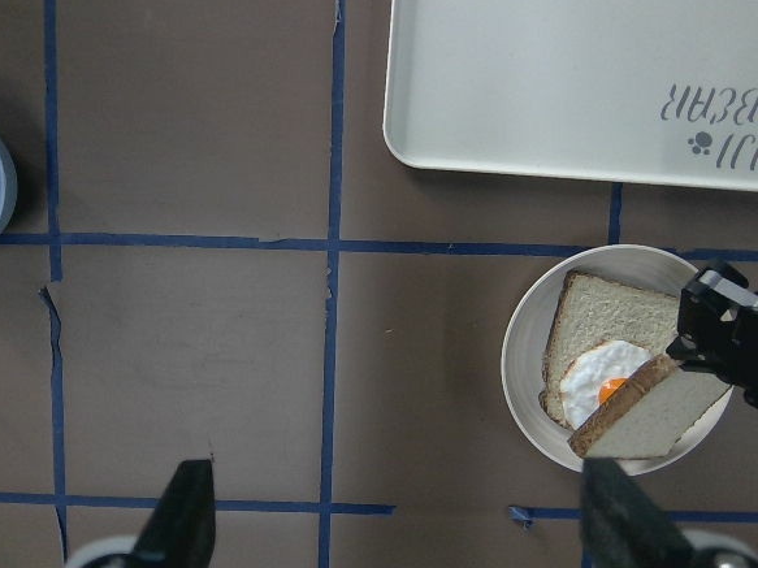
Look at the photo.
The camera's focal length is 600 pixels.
Q1. Compute the distance along the gripper's forward axis from the finger tips to the plate at [637, 265]. (Unit: m) Leave out the unit.
A1. 0.350

Q2. Is the bread at [641, 421] less than 0.25 m from where the fingers end?
A2. No.

Q3. can u tell if the plate at [637, 265] is left or right of gripper
A3. right

Q4. Which way, up or down in its own camera frame, should the end effector shift to point directly at the plate at [637, 265]?
A4. up

